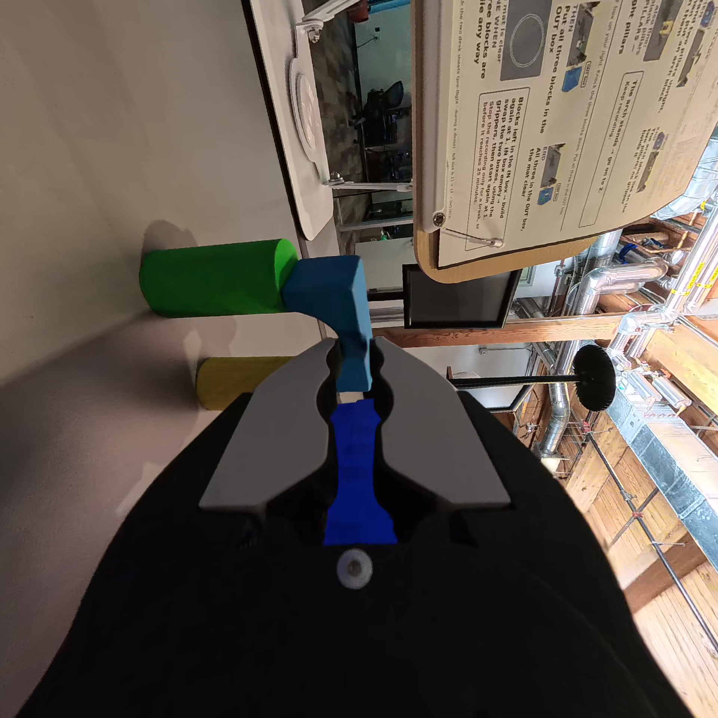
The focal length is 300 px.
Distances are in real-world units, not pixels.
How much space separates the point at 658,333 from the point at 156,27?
3633mm

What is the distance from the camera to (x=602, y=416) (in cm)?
368.3

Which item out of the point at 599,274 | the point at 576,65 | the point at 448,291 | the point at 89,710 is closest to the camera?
the point at 89,710

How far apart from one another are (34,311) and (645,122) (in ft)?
1.571

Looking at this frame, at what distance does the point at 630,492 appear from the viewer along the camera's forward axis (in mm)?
3689

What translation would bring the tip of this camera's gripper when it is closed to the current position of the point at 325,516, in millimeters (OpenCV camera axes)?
(-24, 123, 78)

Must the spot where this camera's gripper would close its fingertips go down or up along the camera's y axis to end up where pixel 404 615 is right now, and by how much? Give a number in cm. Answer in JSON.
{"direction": "down", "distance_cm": 4.5}

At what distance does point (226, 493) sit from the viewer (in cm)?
6.6

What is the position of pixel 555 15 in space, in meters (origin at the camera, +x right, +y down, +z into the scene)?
(0.149, -0.260, 0.228)

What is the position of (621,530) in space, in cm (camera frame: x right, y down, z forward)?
(334.8, 219.3, 384.5)

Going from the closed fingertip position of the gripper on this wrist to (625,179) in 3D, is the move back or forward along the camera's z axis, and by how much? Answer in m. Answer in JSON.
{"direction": "forward", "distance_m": 0.176}

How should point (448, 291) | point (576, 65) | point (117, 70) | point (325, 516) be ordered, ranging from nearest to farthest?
point (117, 70)
point (325, 516)
point (576, 65)
point (448, 291)

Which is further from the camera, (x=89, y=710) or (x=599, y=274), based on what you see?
(x=599, y=274)

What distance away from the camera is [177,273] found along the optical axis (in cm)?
12.4

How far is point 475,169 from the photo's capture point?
27.5 cm

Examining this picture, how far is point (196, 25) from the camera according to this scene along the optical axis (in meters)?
0.165

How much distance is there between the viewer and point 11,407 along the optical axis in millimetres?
86

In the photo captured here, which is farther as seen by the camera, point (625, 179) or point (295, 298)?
point (625, 179)

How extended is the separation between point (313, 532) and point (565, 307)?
3.871 metres

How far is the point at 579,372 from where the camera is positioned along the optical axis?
6.365 feet

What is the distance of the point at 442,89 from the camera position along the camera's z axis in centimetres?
22.1

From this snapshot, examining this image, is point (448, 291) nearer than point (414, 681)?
No

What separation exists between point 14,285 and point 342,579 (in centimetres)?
11.9

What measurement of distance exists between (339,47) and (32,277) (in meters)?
5.885

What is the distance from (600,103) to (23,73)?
392 mm

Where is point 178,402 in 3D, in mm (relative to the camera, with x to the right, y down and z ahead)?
(-88, 21, 146)

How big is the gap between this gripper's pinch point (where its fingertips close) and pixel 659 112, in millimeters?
403
